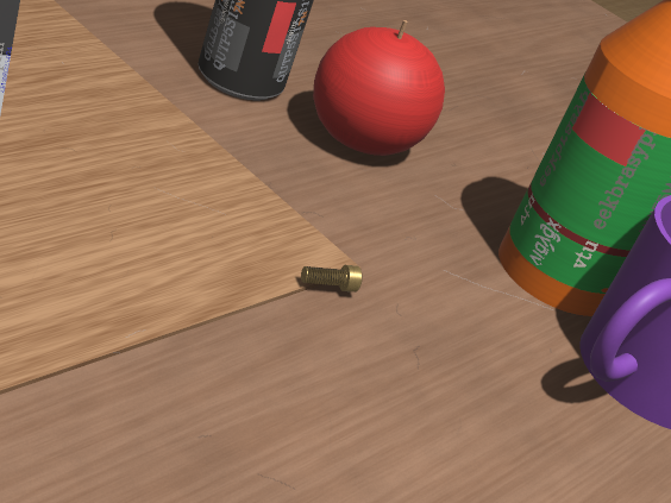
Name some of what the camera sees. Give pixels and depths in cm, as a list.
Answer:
- bottle (628,140): 55.5 cm
- bolt (334,277): 54.8 cm

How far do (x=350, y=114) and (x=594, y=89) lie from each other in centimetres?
13.5

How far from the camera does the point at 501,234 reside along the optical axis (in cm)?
64.9

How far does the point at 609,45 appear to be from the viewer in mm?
560

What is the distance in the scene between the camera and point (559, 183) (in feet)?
1.916

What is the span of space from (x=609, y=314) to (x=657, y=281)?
49mm

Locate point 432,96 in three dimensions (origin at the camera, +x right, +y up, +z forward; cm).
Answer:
(5.2, 8.3, 64.3)

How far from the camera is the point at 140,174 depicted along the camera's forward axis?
0.582 metres

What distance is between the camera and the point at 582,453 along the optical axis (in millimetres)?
519

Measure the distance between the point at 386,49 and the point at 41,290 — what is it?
244mm

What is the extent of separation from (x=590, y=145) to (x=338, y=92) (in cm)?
14.2

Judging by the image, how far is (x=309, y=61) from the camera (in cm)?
74.9

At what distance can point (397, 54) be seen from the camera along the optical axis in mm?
636

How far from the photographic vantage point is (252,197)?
596 millimetres

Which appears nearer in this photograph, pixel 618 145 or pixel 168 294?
pixel 168 294

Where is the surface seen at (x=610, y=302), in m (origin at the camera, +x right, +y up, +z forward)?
(0.129, -0.024, 0.563)
